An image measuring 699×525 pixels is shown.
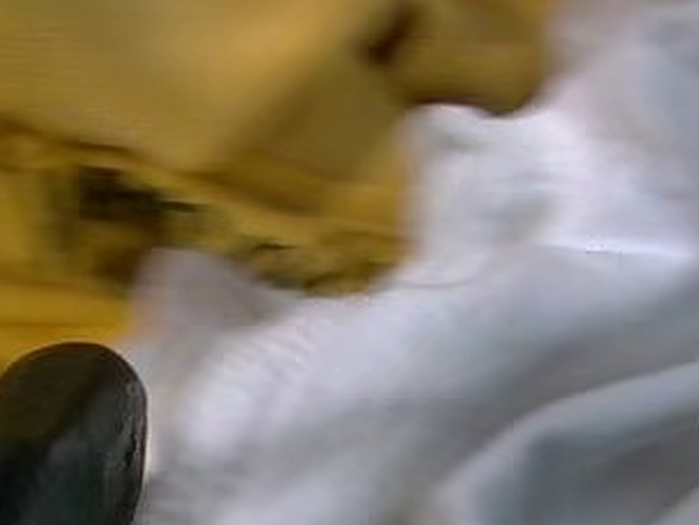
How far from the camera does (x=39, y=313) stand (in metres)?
0.146

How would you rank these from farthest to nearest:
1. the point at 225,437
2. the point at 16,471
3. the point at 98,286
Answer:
the point at 98,286, the point at 225,437, the point at 16,471

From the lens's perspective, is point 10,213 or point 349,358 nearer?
point 349,358

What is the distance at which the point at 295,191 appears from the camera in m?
0.152

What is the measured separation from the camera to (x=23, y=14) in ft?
0.389

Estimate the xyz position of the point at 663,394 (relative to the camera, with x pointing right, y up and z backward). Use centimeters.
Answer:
(4.0, -1.7, -11.5)

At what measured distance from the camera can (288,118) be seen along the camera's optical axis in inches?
5.62

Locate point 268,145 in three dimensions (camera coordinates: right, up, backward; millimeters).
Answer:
(-12, 17, -143)

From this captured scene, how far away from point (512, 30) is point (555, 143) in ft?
0.125

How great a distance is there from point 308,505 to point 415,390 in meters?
0.017

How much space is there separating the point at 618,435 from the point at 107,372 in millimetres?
60

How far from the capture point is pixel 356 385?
0.311 ft

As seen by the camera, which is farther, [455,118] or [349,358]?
[455,118]

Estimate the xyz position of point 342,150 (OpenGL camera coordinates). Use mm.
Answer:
(-1, 18, -156)

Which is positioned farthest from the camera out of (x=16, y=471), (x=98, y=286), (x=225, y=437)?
(x=98, y=286)

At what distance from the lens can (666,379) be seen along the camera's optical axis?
0.387 ft

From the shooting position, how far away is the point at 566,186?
132 mm

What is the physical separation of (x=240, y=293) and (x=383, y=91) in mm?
44

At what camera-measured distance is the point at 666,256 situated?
0.410 ft

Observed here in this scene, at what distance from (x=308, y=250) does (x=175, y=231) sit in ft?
0.071

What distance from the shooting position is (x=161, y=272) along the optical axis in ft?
0.477

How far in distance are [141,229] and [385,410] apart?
68 millimetres

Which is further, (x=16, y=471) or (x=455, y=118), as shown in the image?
(x=455, y=118)
